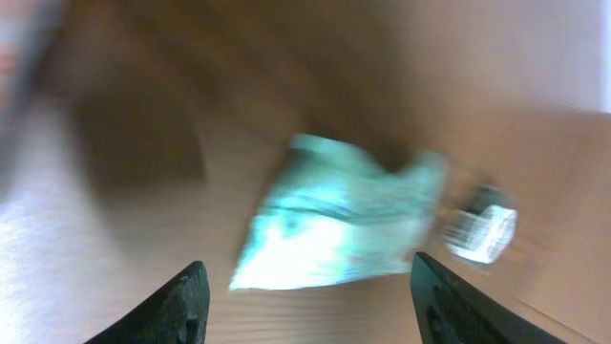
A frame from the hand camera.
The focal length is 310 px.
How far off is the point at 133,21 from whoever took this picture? about 3.8 in
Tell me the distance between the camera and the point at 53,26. about 3.4 in
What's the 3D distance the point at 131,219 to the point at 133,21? about 2.7 in
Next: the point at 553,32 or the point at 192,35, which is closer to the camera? the point at 192,35
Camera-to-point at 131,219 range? about 4.5 in
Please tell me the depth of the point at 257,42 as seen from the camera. about 5.0 in
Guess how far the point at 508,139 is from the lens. about 13.3 in
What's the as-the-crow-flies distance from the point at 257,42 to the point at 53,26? about 2.6 in
